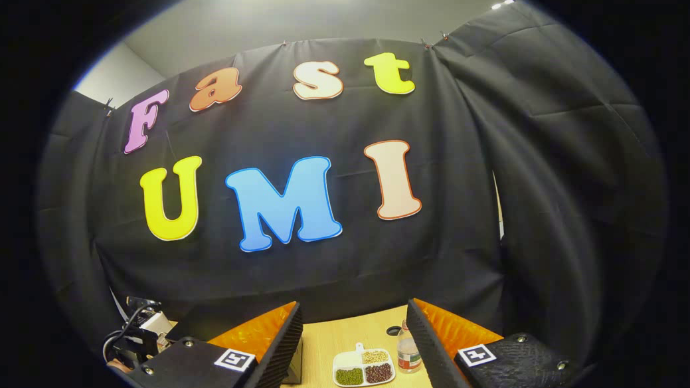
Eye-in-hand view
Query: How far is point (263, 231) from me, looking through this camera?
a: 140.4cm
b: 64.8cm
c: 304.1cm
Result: b
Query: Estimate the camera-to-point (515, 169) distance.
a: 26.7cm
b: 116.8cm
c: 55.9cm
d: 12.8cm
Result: c
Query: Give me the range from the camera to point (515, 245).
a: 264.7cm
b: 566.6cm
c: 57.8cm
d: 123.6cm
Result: c
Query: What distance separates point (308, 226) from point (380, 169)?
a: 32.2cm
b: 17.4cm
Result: a
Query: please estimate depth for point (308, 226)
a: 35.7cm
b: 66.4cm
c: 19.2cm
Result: b
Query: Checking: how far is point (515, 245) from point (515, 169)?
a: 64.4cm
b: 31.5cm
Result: b
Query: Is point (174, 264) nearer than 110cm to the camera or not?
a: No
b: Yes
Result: b
